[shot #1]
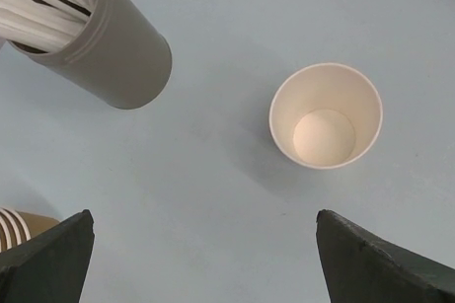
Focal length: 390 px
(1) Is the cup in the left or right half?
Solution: Right.
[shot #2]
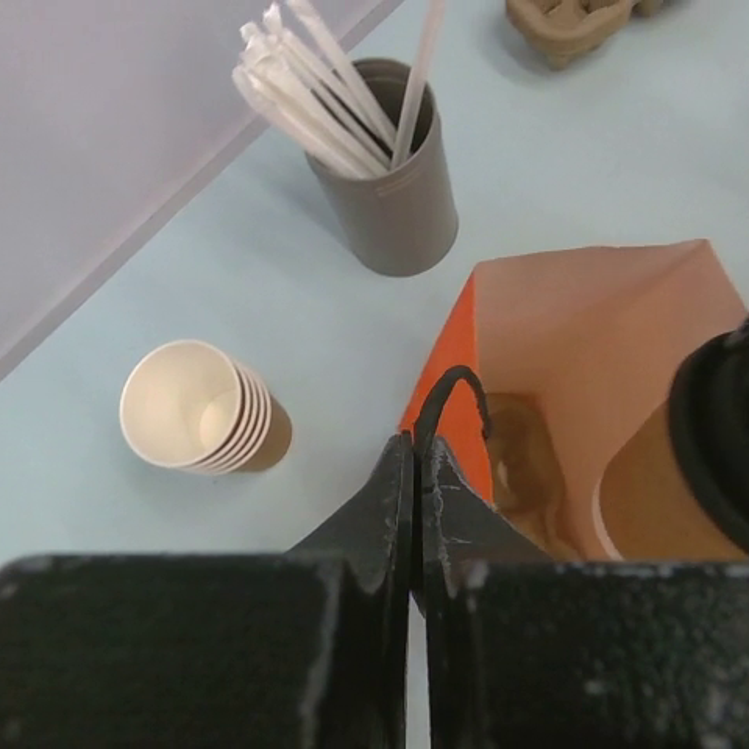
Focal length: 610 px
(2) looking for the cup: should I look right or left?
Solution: Left.
